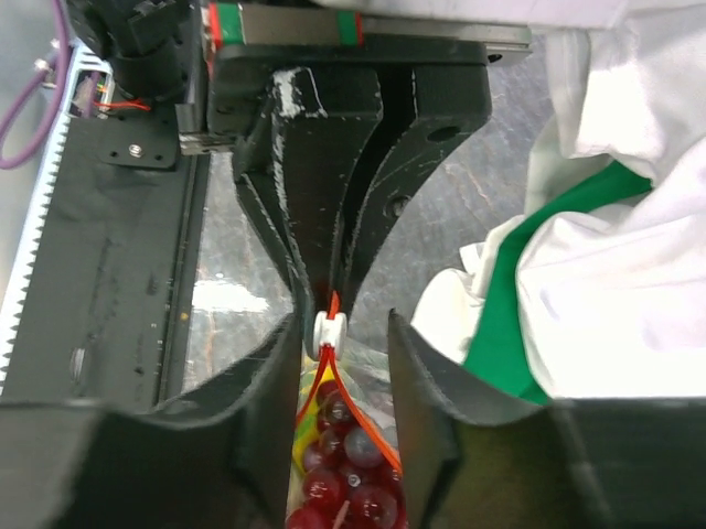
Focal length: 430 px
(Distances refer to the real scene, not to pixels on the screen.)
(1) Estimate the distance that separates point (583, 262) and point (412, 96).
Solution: 23.5 cm
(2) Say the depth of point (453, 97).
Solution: 9.5 cm
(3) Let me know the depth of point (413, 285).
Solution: 40.8 cm
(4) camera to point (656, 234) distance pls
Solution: 24.0 cm
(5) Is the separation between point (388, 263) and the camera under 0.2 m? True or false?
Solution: false
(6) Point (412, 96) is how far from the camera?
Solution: 9.4 cm
